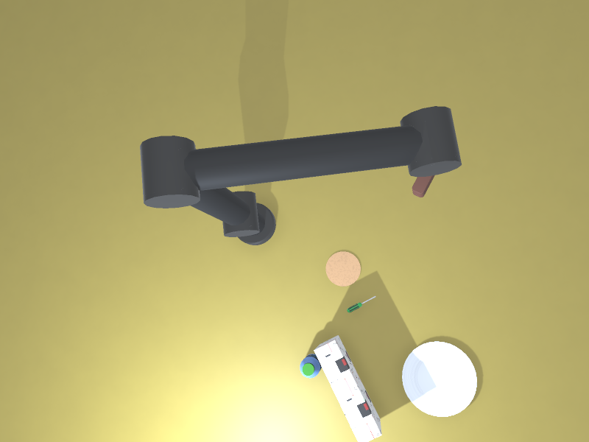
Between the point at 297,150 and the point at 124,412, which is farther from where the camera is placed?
the point at 124,412

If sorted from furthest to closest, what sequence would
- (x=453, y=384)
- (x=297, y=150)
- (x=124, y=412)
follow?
1. (x=124, y=412)
2. (x=453, y=384)
3. (x=297, y=150)

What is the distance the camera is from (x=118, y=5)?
5.036 feet

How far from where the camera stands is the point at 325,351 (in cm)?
110.9

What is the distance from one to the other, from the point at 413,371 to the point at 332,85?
0.84 meters

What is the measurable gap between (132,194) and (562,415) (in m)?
1.32

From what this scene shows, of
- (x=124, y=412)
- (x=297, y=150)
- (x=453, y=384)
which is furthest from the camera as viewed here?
(x=124, y=412)

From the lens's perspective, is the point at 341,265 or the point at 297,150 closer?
the point at 297,150

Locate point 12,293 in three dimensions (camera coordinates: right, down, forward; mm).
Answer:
(-876, 225, 1423)

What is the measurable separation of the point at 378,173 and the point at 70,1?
1207 millimetres

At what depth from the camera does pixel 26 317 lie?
1.40m

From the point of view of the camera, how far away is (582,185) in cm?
121.8

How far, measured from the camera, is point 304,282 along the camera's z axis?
1.29m

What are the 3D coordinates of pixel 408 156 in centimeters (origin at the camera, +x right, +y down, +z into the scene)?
(19.8, -11.1, 79.3)

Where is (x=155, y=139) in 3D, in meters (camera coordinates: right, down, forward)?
(-0.224, -0.131, 0.741)

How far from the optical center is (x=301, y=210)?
4.347ft

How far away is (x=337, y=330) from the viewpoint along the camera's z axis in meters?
1.25

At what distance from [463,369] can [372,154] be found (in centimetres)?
70.5

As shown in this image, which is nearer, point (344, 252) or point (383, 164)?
point (383, 164)

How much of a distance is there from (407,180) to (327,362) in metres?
0.55

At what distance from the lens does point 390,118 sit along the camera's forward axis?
1.33 meters

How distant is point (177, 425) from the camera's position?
128.0cm

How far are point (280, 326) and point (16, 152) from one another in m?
1.04
